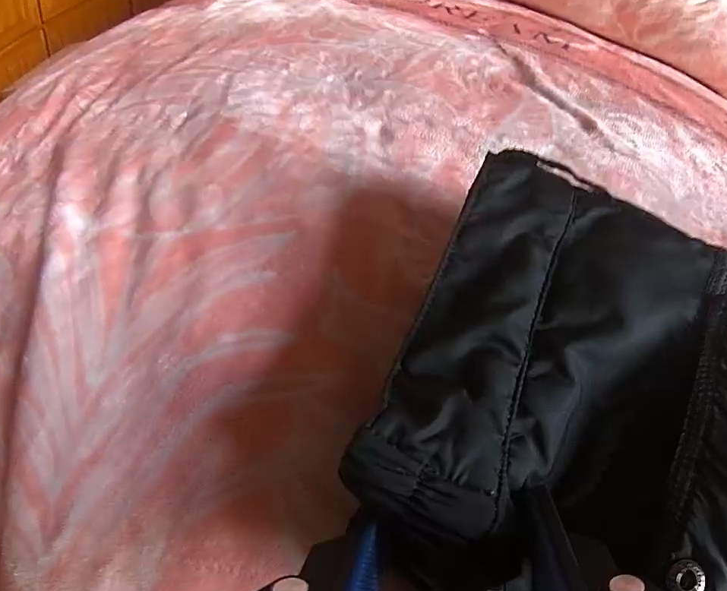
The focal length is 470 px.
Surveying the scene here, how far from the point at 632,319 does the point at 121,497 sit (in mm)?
170

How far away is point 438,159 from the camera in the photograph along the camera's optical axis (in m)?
0.240

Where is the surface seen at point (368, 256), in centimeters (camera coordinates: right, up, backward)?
(0.2, 1.6, -19.1)

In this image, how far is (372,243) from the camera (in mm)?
195

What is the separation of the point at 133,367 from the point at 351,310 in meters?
0.085

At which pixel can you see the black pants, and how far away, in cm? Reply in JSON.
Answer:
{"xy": [684, 411], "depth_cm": 10.7}

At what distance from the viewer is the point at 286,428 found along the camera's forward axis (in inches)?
5.65

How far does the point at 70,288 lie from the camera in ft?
0.590

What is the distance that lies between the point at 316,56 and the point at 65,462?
0.317m

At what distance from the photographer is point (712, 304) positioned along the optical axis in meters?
0.124

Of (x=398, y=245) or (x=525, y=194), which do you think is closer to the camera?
(x=525, y=194)

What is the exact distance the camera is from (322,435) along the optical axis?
14.2cm

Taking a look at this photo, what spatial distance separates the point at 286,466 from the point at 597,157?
0.251 meters

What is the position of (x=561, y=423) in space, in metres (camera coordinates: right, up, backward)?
(0.050, -0.032, -0.108)

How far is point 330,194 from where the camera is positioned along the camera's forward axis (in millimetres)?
215

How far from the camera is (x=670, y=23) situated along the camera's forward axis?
399 mm

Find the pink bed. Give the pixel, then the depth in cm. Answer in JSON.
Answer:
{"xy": [152, 282], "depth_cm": 18.2}

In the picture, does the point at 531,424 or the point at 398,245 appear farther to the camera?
the point at 398,245

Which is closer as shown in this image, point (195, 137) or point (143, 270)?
point (143, 270)
